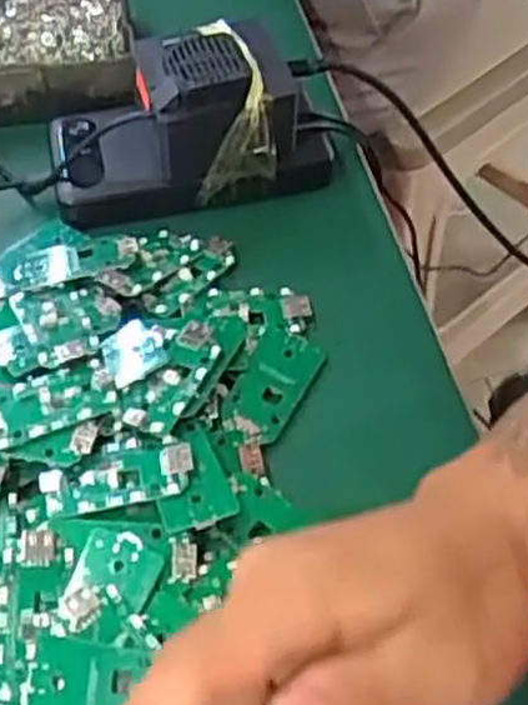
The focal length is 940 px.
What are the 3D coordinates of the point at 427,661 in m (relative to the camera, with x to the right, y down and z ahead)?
(0.042, 0.079, 0.260)

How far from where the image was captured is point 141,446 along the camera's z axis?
1.367 feet

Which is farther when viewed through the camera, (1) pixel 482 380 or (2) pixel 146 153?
(1) pixel 482 380

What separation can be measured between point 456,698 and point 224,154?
1.028ft

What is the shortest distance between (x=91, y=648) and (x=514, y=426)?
179 millimetres

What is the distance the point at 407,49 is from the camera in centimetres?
82.9

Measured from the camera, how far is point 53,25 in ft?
1.896

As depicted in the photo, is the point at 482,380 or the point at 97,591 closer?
the point at 97,591

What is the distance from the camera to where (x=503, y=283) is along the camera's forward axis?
3.922 feet

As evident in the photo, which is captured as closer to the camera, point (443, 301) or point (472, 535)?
point (472, 535)

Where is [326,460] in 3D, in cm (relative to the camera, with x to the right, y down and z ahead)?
(2.7, 4.8, 43.7)

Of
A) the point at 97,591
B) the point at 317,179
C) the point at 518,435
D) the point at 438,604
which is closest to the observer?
the point at 438,604

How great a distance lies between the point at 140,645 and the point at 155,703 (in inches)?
5.61

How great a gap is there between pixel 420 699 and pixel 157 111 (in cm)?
31.8

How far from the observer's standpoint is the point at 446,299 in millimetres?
1186

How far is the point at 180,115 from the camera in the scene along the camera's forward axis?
1.549 ft

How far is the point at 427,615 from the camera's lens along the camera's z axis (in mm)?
266

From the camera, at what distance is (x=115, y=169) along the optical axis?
503 mm

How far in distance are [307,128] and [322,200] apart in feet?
0.141

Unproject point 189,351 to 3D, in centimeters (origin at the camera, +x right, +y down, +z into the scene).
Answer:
(-3.5, -0.1, 44.4)

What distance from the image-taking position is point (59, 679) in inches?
14.52

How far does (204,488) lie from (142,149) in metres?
0.191

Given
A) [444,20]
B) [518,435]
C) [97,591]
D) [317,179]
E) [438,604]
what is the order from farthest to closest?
[444,20] > [317,179] > [97,591] > [518,435] > [438,604]
